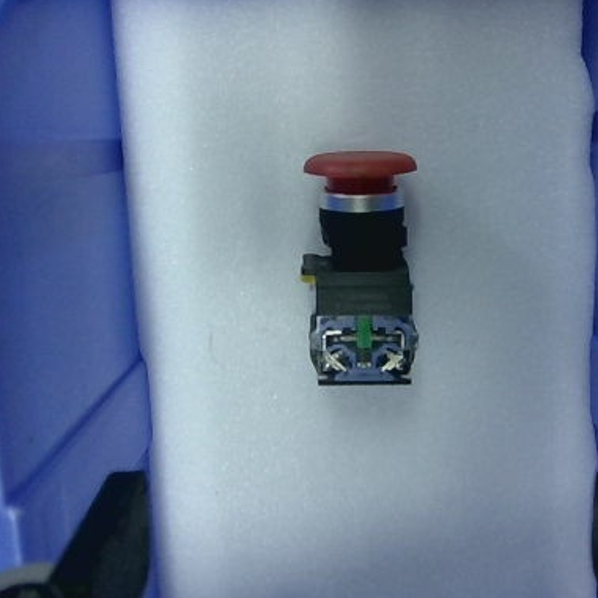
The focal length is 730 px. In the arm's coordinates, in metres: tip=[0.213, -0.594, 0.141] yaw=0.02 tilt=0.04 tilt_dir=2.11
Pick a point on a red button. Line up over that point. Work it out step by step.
Red button: pixel (359, 301)
Going straight down, the gripper lands at: (364, 372)
Offset right in the picture ~ -0.001 m
Offset up in the picture ~ 0.025 m
Picture right, in the arm's axes = (cos(yaw), sin(yaw)) = (cos(0.02), sin(0.02)) = (1.000, 0.020)
Picture up, in the arm's axes = (-sin(yaw), cos(yaw)) = (-0.020, 1.000)
Move = offset right * picture right + offset up * picture up = -0.001 * (1.000, 0.020) + 0.025 * (-0.020, 1.000) = (-0.002, 0.025) m
New position = tip + move = (0.213, -0.594) + (-0.002, 0.025) = (0.211, -0.569) m
Length of the move = sqrt((-0.002)**2 + 0.025**2) = 0.025 m
Lined up before the move (within 0.02 m)? 0.025 >= 0.02, so no
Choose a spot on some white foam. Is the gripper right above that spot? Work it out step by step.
White foam: pixel (205, 156)
Going straight down, the gripper lands at: (364, 372)
Offset right in the picture ~ -0.057 m
Offset up in the picture ~ 0.075 m
Picture right, in the arm's axes = (cos(yaw), sin(yaw)) = (cos(0.02), sin(0.02)) = (1.000, 0.020)
Picture up, in the arm's axes = (-sin(yaw), cos(yaw)) = (-0.020, 1.000)
Move = offset right * picture right + offset up * picture up = -0.057 * (1.000, 0.020) + 0.075 * (-0.020, 1.000) = (-0.059, 0.074) m
New position = tip + move = (0.213, -0.594) + (-0.059, 0.074) = (0.154, -0.520) m
Length of the move = sqrt((-0.059)**2 + 0.074**2) = 0.095 m
Lined up (within 0.02 m)? 0.095 >= 0.02, so no
